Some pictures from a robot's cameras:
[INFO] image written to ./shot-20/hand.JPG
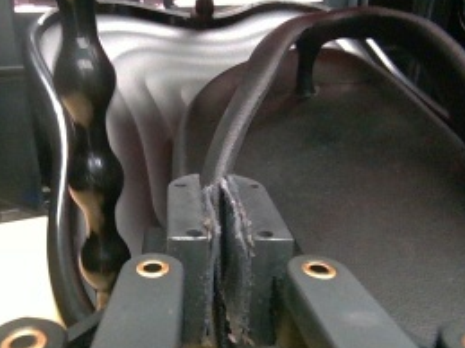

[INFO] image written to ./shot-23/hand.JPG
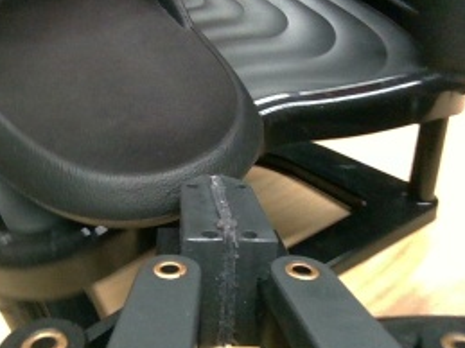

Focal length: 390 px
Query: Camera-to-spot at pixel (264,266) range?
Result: about 79 mm
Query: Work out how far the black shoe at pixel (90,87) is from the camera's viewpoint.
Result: about 138 mm
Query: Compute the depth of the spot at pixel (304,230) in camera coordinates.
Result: about 283 mm
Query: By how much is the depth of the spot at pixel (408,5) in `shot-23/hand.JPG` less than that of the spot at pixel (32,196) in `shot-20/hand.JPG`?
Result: 1251 mm
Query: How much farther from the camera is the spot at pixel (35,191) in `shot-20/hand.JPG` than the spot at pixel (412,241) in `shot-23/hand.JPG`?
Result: 1224 mm
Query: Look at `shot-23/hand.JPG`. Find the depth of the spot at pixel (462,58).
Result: about 109 mm
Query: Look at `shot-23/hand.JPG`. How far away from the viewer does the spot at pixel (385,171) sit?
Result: about 342 mm
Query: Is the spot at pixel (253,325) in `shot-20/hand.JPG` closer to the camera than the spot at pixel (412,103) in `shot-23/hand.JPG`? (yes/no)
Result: yes
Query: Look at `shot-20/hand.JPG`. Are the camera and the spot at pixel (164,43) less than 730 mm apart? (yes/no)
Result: yes
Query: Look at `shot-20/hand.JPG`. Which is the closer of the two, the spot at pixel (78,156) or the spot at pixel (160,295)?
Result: the spot at pixel (160,295)
